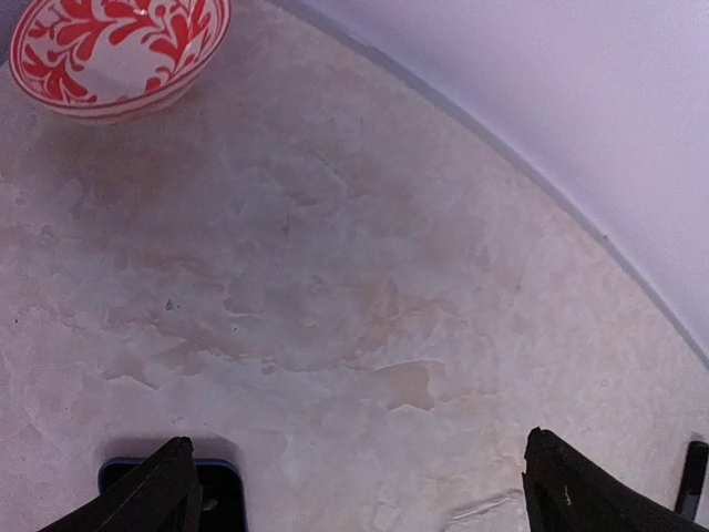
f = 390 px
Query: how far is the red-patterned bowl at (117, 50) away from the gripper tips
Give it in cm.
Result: The fingertips are 24.0 cm from the red-patterned bowl at (117, 50).
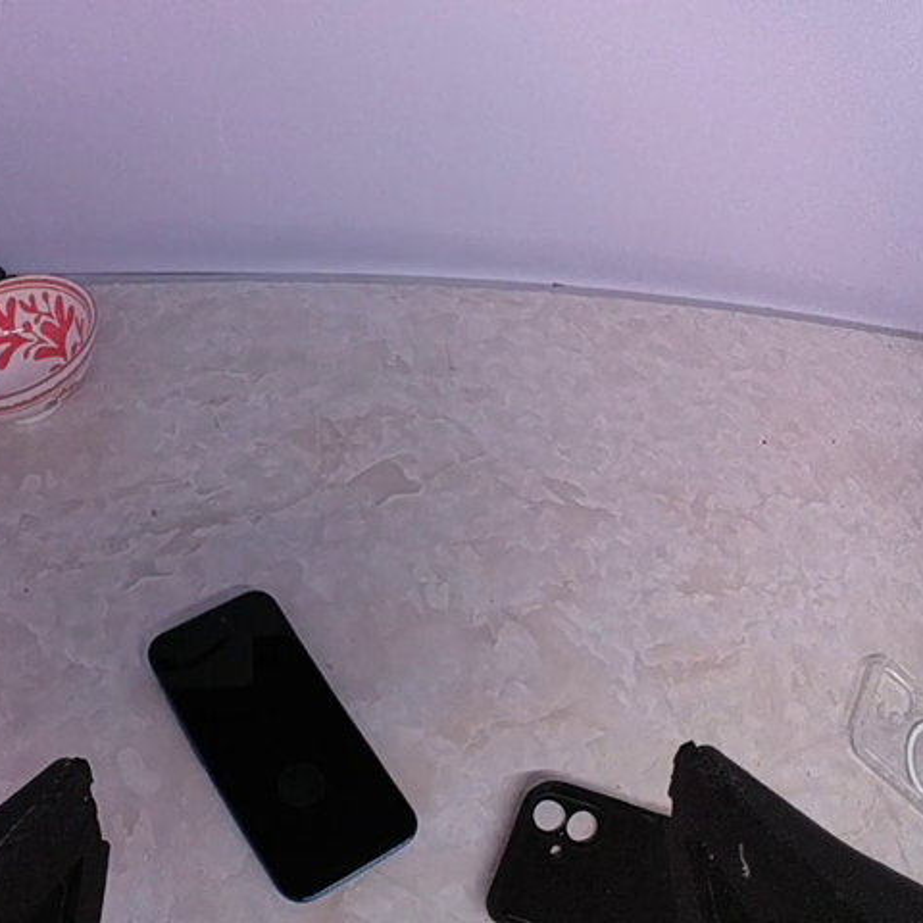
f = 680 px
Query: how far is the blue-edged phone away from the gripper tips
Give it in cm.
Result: The fingertips are 21.9 cm from the blue-edged phone.
